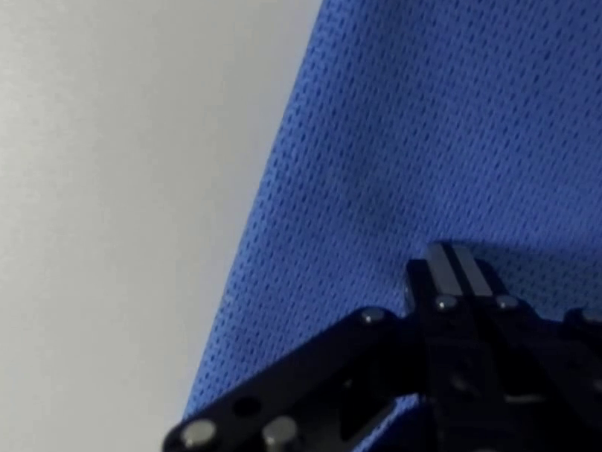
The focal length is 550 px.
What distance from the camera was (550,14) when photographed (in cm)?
14.8

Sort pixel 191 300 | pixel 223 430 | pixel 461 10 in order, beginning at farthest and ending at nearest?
pixel 191 300, pixel 461 10, pixel 223 430

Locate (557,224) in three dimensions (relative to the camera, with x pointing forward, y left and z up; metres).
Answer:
(0.163, -0.080, 0.000)

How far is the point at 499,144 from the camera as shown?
159mm

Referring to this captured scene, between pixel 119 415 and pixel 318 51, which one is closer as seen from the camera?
pixel 318 51

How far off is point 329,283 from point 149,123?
0.256 ft

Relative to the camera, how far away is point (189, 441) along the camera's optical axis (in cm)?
8.8

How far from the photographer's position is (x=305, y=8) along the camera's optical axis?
0.168 m

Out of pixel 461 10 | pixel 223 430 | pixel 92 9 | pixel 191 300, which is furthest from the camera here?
pixel 191 300

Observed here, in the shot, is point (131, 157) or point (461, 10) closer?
point (461, 10)

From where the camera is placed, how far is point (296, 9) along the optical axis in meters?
0.168

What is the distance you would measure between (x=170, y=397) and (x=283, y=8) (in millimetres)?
142

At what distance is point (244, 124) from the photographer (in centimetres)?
17.9

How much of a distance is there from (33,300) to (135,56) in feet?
0.307

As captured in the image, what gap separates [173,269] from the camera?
7.65 inches

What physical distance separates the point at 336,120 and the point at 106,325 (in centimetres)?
11.1

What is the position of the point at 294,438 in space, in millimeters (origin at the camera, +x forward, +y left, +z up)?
(91, 1, -35)

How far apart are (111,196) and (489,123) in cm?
12.5

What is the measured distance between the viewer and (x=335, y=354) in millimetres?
109

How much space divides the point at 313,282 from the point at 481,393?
0.304 ft

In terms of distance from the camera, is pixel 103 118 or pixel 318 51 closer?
pixel 318 51

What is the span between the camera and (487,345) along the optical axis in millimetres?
105

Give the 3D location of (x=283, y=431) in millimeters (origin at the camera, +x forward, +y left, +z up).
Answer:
(90, 3, -34)
